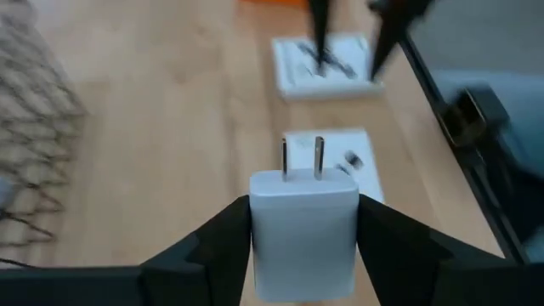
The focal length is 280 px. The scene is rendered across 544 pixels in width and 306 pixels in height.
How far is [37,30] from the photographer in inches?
14.87

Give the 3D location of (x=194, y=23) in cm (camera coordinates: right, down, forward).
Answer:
(-11.1, -18.4, 38.1)

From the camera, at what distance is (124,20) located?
0.385 meters

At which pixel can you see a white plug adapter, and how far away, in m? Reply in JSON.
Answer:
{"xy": [303, 229], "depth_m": 0.094}

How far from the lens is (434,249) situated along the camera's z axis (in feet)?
0.206

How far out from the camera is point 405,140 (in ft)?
0.948

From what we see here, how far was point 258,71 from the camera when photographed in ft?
1.105

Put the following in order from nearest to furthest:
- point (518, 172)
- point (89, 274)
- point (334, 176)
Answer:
point (89, 274), point (334, 176), point (518, 172)

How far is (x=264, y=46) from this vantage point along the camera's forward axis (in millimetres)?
358

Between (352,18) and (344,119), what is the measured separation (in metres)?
0.176

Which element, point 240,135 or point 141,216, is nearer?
point 141,216

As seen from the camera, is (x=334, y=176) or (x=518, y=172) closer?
(x=334, y=176)

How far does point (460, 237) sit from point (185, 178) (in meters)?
0.259

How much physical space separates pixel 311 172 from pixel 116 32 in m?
0.393

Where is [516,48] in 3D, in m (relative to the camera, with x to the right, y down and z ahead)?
(1.330, -0.592, 1.497)

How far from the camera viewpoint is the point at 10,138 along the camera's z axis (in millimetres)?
295

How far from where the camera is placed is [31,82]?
1.092 feet

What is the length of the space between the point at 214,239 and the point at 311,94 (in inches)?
10.37
